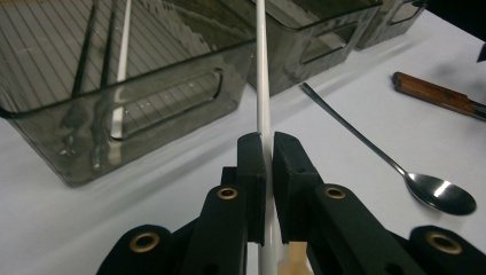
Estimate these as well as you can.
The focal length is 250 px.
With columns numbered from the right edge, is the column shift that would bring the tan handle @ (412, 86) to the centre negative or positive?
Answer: positive
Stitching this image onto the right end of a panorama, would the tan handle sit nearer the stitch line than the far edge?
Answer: no
